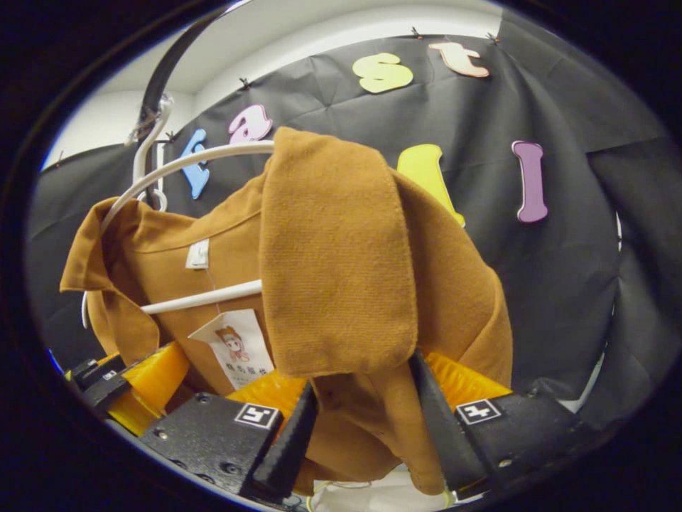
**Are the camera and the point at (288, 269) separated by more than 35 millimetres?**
yes

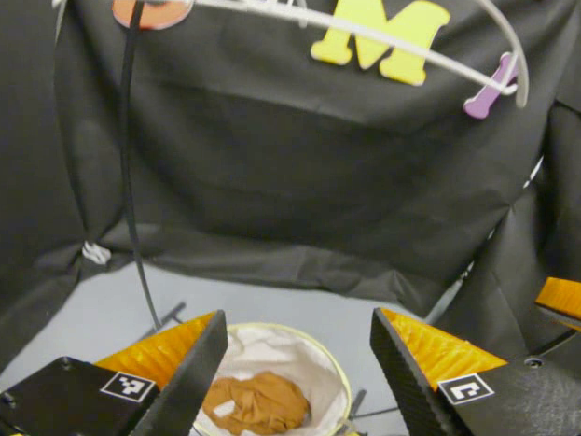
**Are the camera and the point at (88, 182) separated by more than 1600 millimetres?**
no

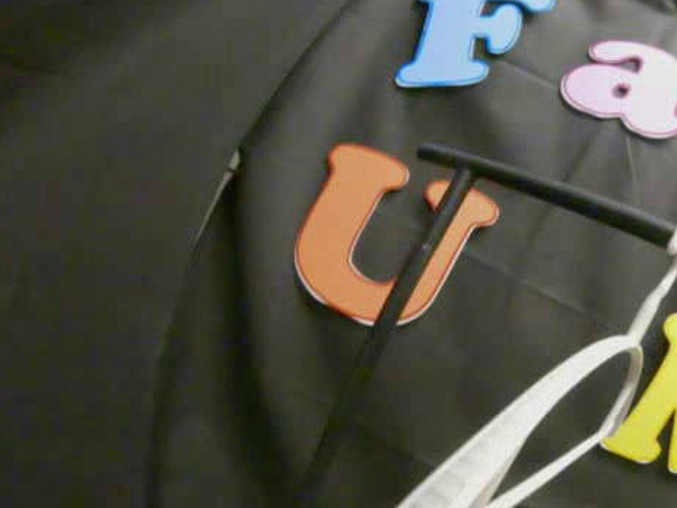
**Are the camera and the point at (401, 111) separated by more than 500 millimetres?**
yes

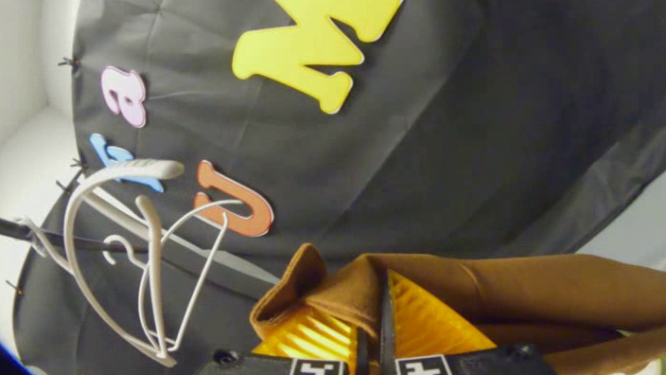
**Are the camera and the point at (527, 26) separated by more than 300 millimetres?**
yes

